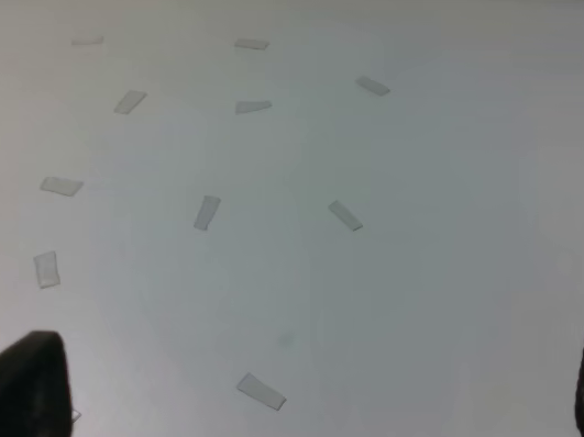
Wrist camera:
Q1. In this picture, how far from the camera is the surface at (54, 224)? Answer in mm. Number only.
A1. 492

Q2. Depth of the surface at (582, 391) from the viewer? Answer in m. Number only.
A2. 0.120

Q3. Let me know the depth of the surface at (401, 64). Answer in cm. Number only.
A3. 59.2

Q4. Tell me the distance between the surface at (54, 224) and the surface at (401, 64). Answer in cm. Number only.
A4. 32.4

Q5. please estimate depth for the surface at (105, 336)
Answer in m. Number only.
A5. 0.424

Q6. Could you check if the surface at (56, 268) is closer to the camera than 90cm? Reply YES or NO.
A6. YES

